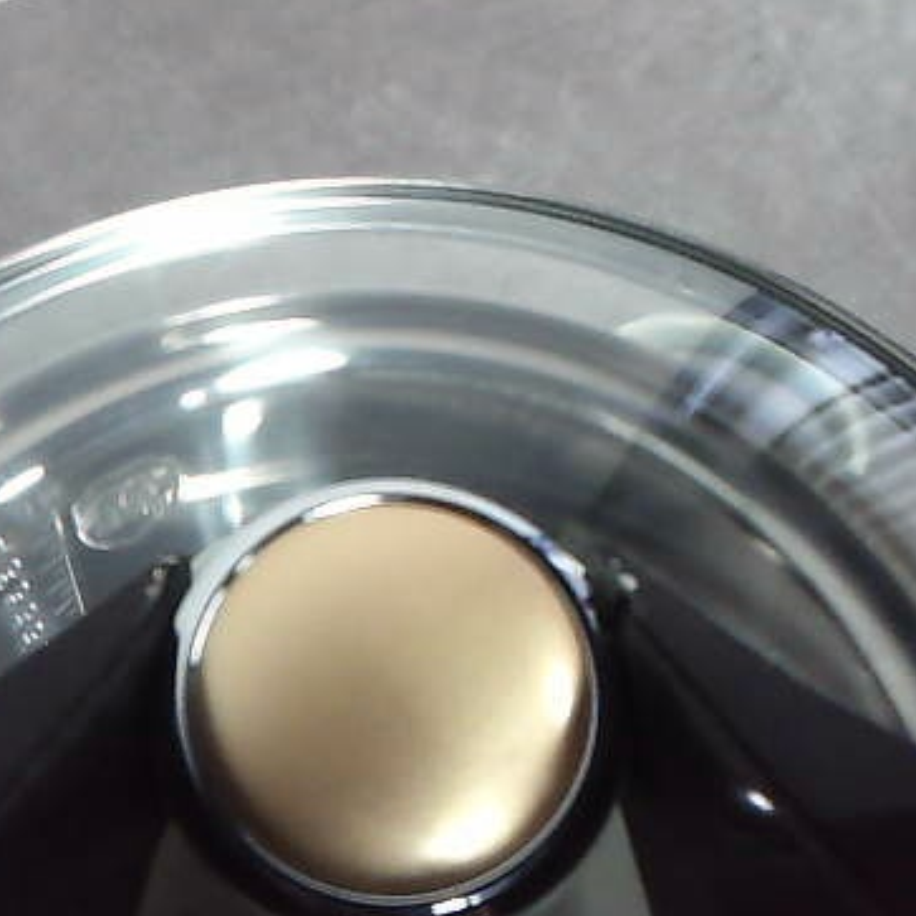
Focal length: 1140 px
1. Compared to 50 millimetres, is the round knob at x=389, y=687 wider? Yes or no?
No
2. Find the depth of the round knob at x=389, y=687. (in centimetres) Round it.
About 11 centimetres
